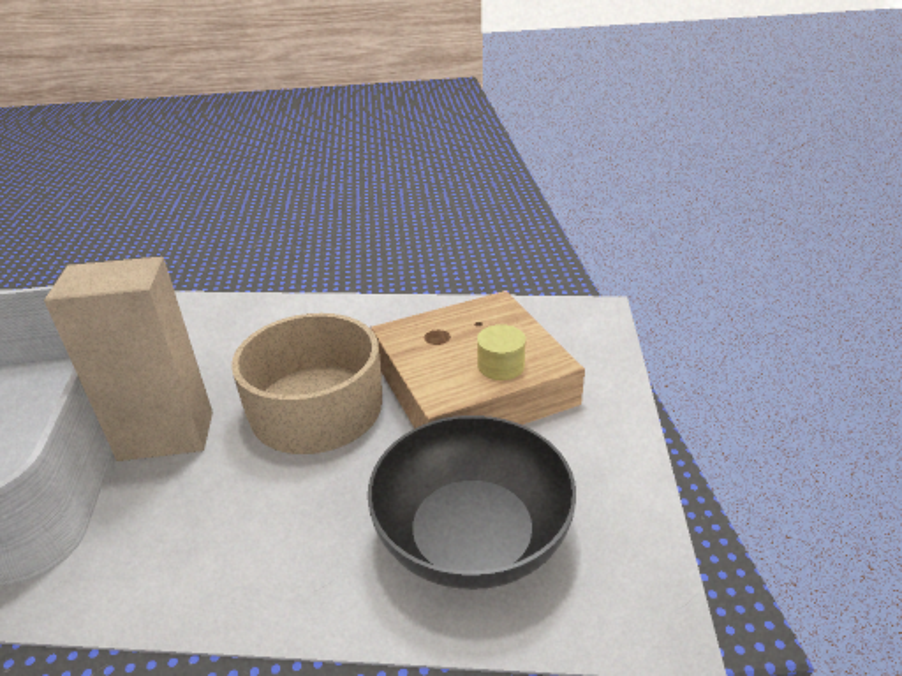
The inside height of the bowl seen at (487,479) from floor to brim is 2.9 cm.
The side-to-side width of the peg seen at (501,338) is 2.8 cm.
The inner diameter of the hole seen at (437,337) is 1.7 cm.
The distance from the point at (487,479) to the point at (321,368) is 14.5 cm.
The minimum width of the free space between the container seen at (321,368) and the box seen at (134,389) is 2.1 cm.
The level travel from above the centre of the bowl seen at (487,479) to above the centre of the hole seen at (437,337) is 12.9 cm.
